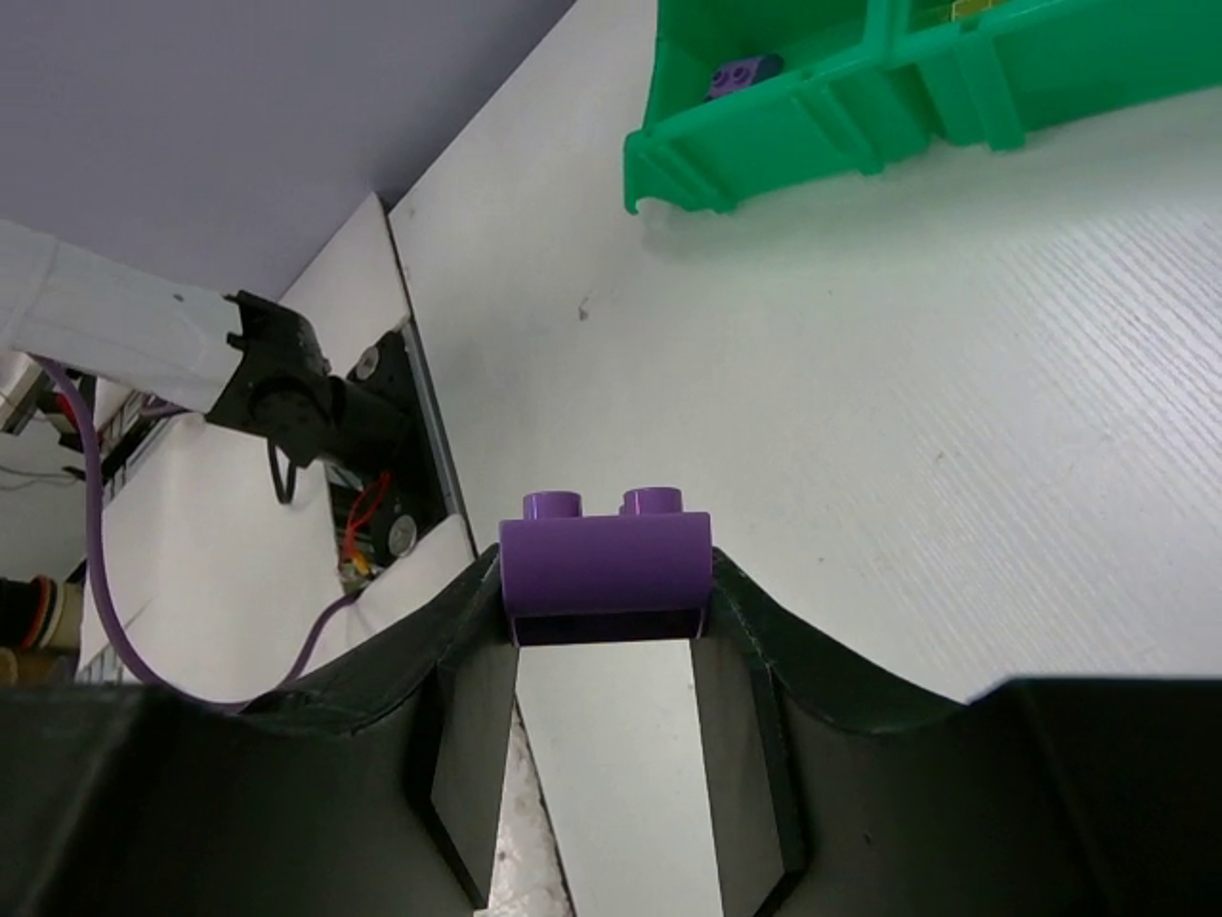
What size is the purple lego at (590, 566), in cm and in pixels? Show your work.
Actual span ~ 3.4 cm
Endpoints: (501, 570), (710, 562)
Span in pixels = sqrt((710 - 501)**2 + (570 - 562)**2) = 209 px
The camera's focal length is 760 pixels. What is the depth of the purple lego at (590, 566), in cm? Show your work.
Depth = focal length * actual span / span in pixels = 760 * 3.4 / 209 = 12.4 cm
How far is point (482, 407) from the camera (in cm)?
53.2
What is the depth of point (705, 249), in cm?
44.5
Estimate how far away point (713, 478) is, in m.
0.39
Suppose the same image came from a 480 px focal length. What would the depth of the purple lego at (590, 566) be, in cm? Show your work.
Depth = focal length * actual span / span in pixels = 480 * 3.4 / 209 = 7.8 cm
